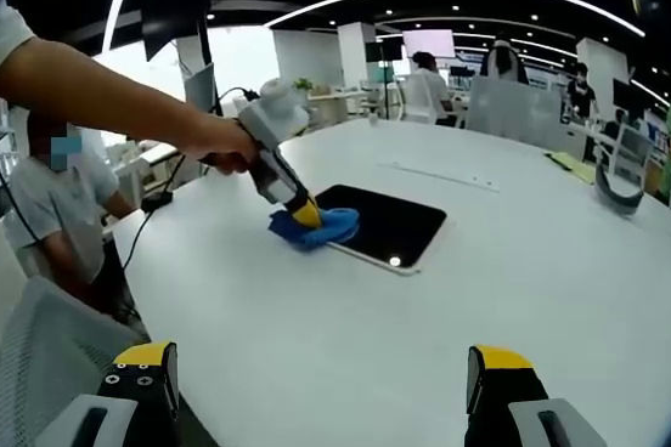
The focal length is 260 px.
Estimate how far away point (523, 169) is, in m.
0.49
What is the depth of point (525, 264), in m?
0.24
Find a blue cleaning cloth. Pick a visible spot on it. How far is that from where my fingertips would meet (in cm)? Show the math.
Where the fingertips would meet: at (328, 335), depth ≈ 12.8 cm
Blue cleaning cloth: at (339, 221), depth ≈ 35.1 cm
Ahead = object depth − fingertip depth = 35.1 − 12.8 = 22.3 cm
Right of the fingertips ≈ 3.3 cm
Down from the fingertips ≈ -6.9 cm
Straight-line distance = √(ahead² + right² + down²) = √(22.3² + 3.3² + (-6.9)²) = 23.6 cm
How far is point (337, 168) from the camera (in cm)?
61.2
